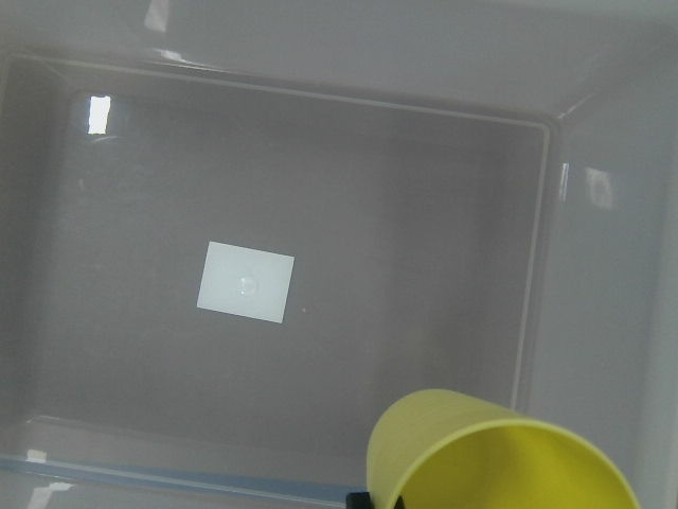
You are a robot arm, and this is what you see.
<question>Can you tell how far the surface at (381, 371) is from the camera in millimetres?</question>
<answer>Approximately 255 mm</answer>
<question>Can you tell how far the surface at (88, 255) is from the camera in millimetres?</question>
<answer>Approximately 257 mm</answer>
<question>Can you tell how far the surface at (259, 331) is from the camera in millimetres?</question>
<answer>Approximately 256 mm</answer>
<question>Can you tell how far the surface at (177, 402) is from the camera in millimetres?</question>
<answer>Approximately 255 mm</answer>
<question>Can you tell how far the surface at (343, 162) is from the camera in millimetres?</question>
<answer>Approximately 259 mm</answer>
<question>Can you tell how far the surface at (237, 44) is from the camera in millimetres?</question>
<answer>Approximately 235 mm</answer>
